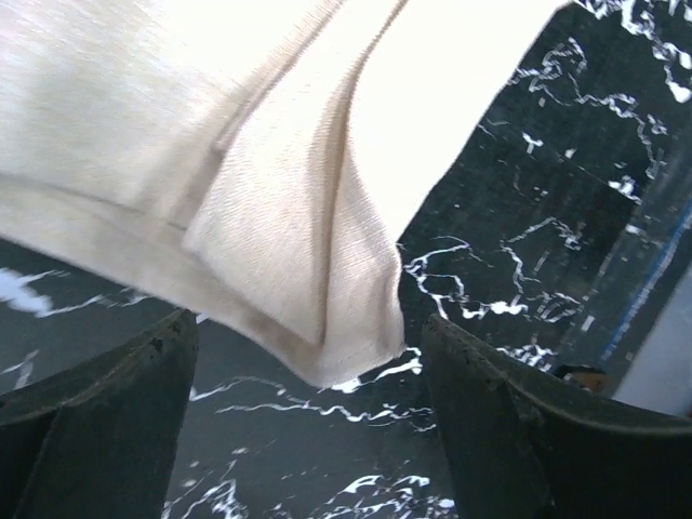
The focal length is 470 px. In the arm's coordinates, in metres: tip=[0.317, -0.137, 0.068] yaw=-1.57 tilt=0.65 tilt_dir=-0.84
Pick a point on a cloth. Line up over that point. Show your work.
Cloth: pixel (207, 145)
Spot straight below the gripper: (273, 286)
Gap right in the image ~ -0.014 m
Gap up in the image ~ 0.048 m
Image right, in the arm's axes = (cos(yaw), sin(yaw)) = (cos(-1.57), sin(-1.57)) = (0.001, -1.000)
Image up, in the arm's axes = (-sin(yaw), cos(yaw)) = (1.000, 0.001)
Move = gap right * image right + gap up * image up = -0.014 * (0.001, -1.000) + 0.048 * (1.000, 0.001) = (0.048, 0.014) m
Target = tip + move = (0.317, -0.137) + (0.048, 0.014) = (0.365, -0.123) m
Length of the move = sqrt(0.048**2 + 0.014**2) = 0.050 m
Lined up already (within 0.02 m)? 0.050 >= 0.02, so no
